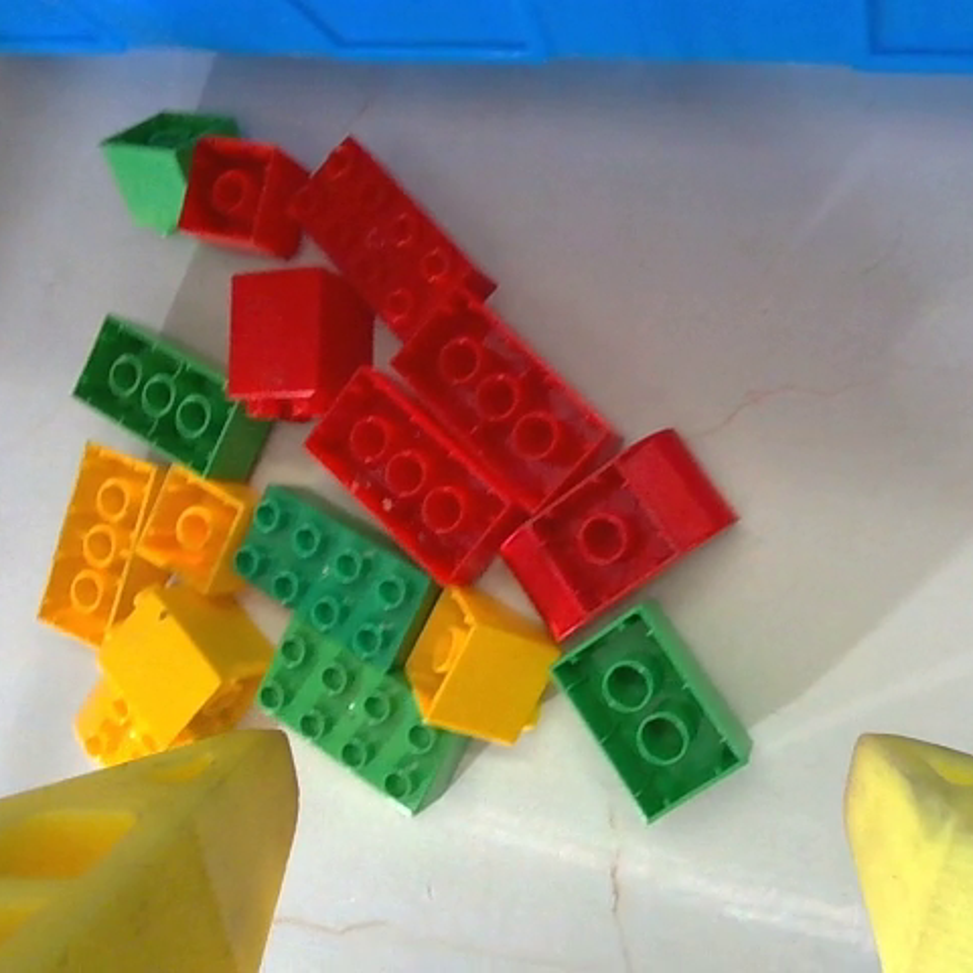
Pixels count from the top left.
Question: To close the horizontal gap between the small green brick near (343, 704) and the gripper by moving only the gripper, should it be shifted right or left?
Answer: left

Question: After exchanging the two side halves of this picture, would the right half contain the part of the blue tray near (892, 35)?
Answer: no

